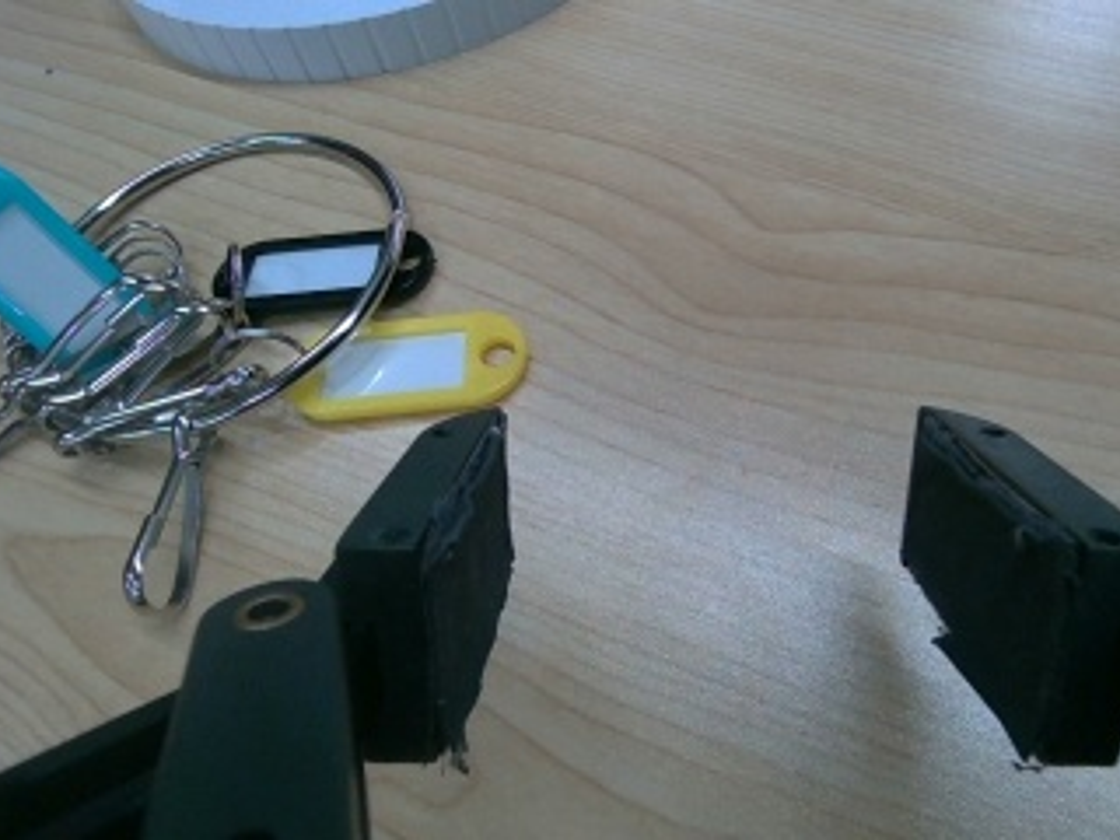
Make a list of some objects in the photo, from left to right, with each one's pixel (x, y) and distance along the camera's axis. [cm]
black key tag: [313, 271], 16.4 cm
yellow key tag: [442, 362], 15.1 cm

